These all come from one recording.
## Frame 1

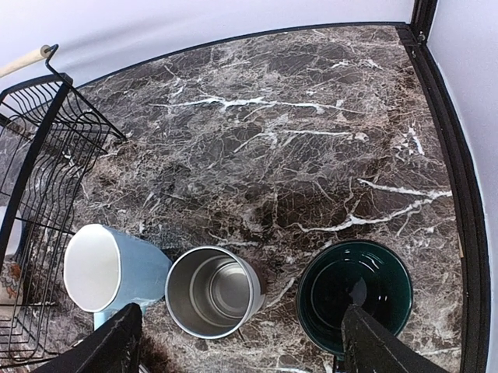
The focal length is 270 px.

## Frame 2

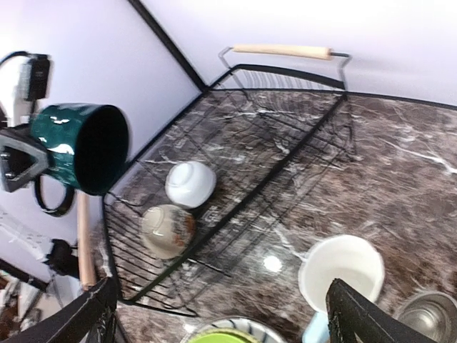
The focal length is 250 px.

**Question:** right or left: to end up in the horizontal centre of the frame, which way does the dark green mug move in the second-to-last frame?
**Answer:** left

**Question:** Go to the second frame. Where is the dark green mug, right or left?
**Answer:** left

